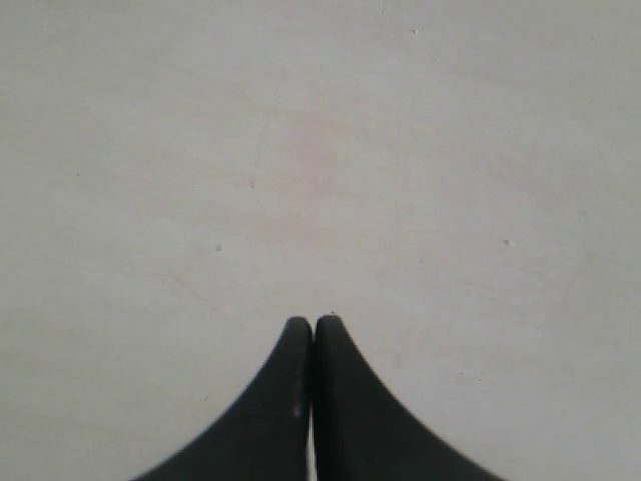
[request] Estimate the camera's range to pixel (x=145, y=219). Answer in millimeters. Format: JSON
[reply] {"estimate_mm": 336}
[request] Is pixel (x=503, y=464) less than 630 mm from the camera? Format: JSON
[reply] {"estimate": true}
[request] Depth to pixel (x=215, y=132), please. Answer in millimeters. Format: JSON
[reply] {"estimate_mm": 362}
